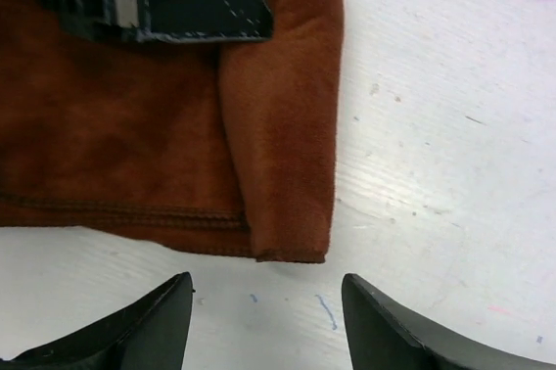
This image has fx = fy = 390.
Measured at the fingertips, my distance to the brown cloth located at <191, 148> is 95 millimetres.
